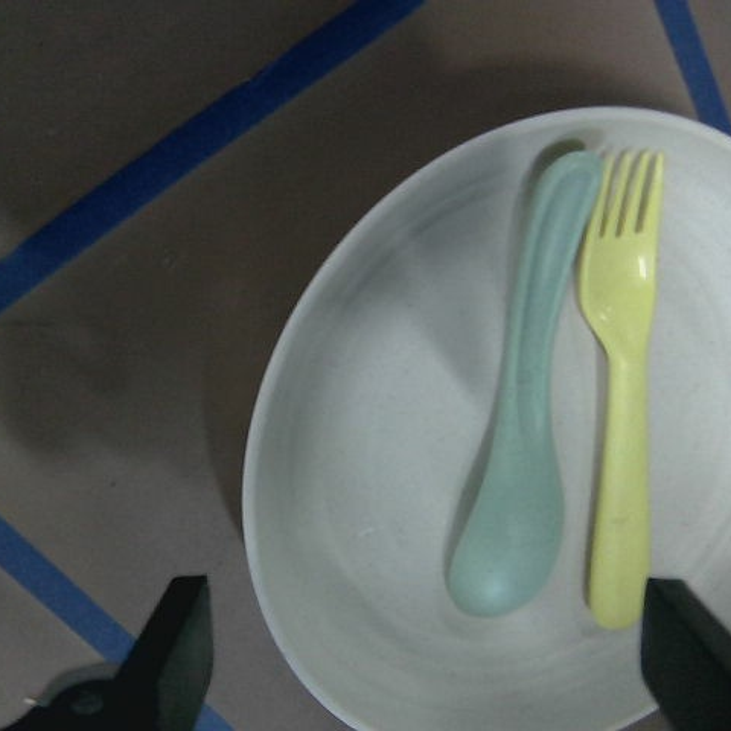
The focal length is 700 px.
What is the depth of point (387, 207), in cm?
17.5
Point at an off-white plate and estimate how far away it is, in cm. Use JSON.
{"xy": [379, 392], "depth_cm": 19.0}
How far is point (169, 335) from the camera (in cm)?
17.3
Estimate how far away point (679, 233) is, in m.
0.21
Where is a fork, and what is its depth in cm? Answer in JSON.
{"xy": [616, 267], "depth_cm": 20.2}
